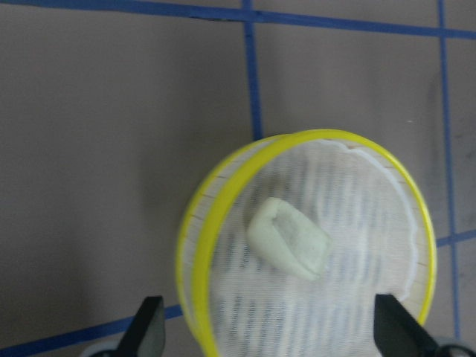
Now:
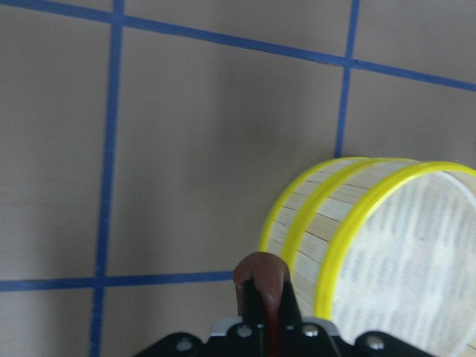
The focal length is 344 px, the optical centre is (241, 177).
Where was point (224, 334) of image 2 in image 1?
on the gripper
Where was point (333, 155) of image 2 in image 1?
[252, 138]
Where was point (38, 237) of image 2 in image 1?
out of view
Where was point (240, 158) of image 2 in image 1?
[119, 163]
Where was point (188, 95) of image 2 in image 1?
[20, 89]
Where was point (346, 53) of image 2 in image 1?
[244, 5]
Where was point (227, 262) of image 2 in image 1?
[127, 306]
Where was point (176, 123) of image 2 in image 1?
[9, 131]
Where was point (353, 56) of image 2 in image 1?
[254, 8]
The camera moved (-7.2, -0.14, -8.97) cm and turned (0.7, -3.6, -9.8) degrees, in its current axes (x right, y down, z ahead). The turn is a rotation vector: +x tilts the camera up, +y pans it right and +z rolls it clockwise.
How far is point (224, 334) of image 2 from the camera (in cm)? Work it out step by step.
Same point in image 1: it moves with the camera, so can't triangulate
Estimated depth ≈ 11.3 cm
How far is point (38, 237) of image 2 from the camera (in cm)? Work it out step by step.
Same point in image 1: out of view, so can't triangulate
Estimated depth ≈ 30.0 cm
